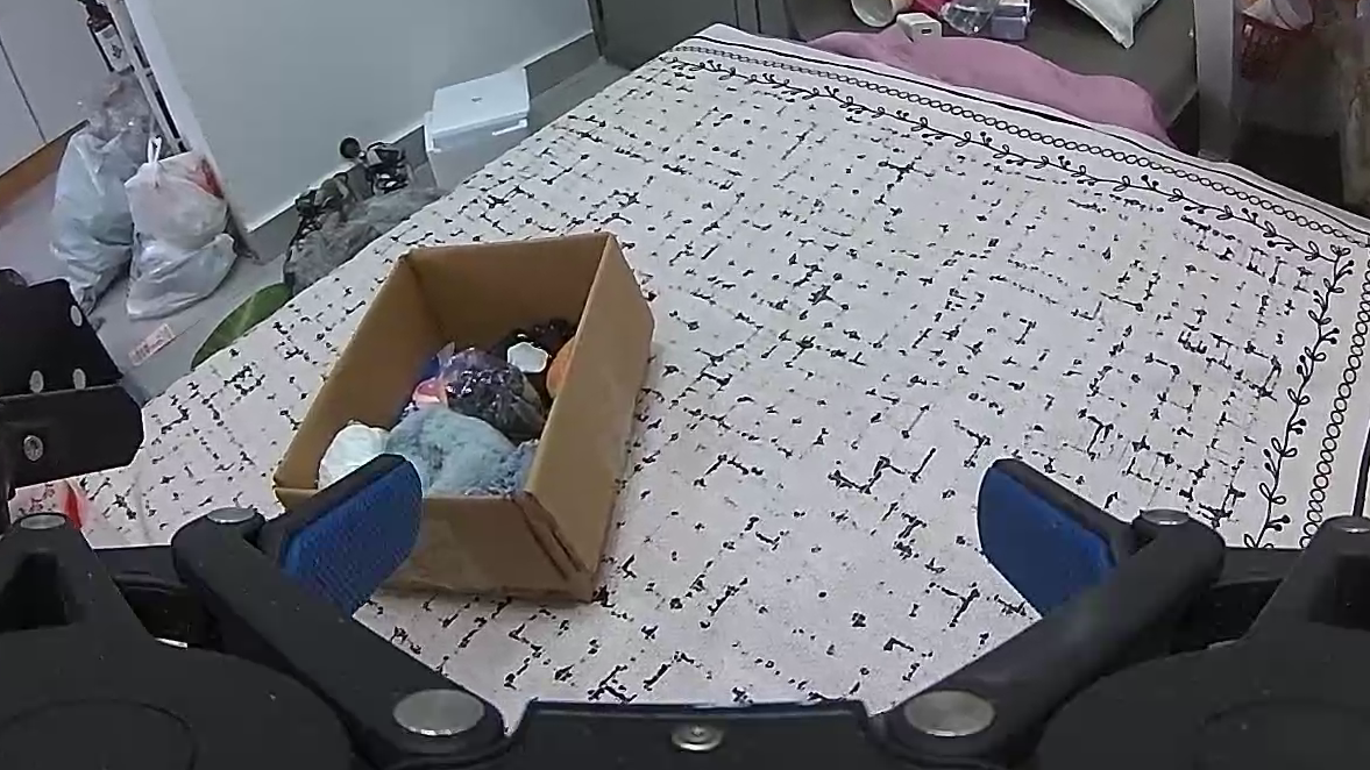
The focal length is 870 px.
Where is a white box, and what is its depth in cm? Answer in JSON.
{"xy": [474, 119], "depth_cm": 156.5}
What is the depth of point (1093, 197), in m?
0.60
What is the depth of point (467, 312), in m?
0.58
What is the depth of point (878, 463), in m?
0.46
